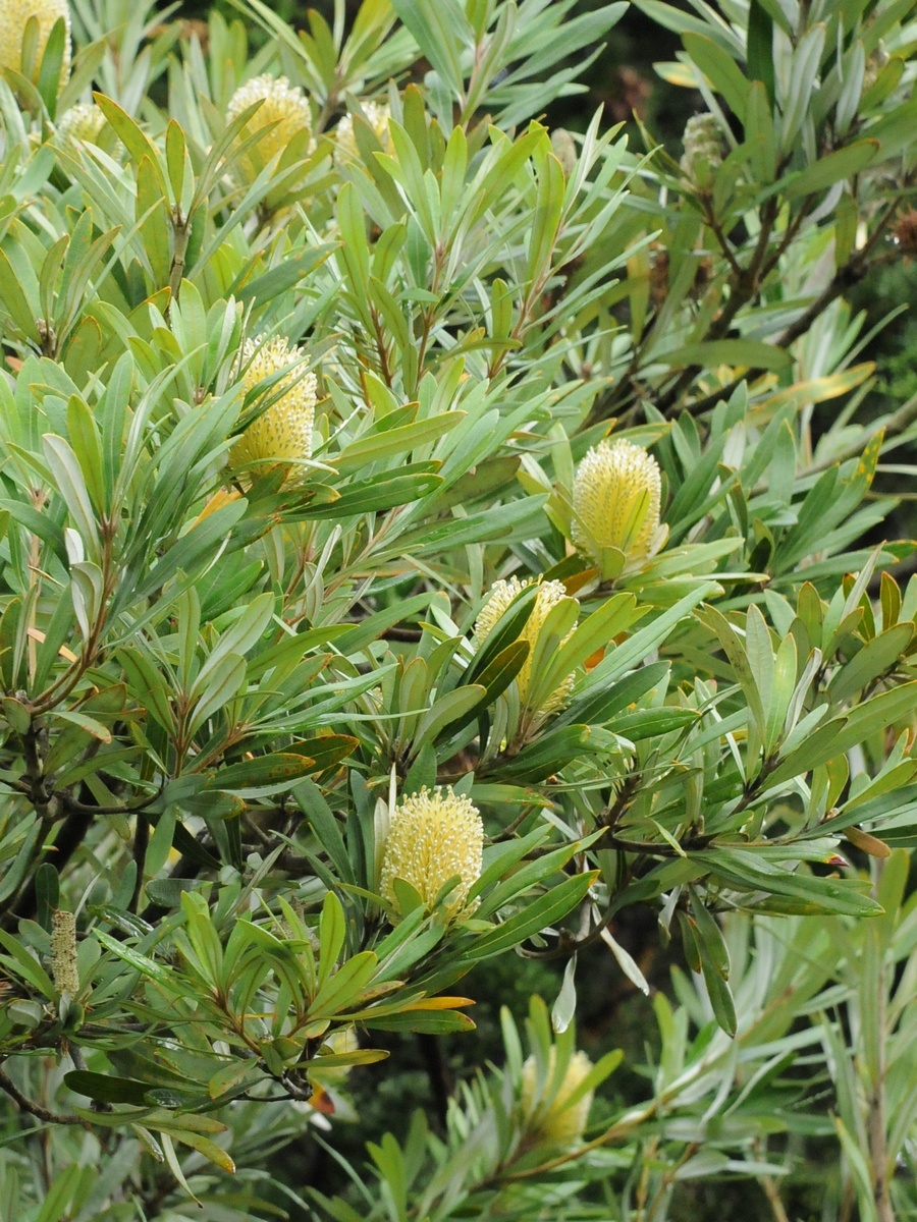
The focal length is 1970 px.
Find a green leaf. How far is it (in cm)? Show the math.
Location: (729, 354)
Endpoints: (658, 354), (791, 356)
Span in the image = √((791 − 658)² + (356 − 354)²) = 133 px
Physical span ≈ 9.3 cm
Distance = focal length × physical span / span in the image = 1970 × 9.3 / 133 = 137.8 cm
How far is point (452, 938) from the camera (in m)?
0.940
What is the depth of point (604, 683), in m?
0.998
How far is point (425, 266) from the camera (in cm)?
110.1
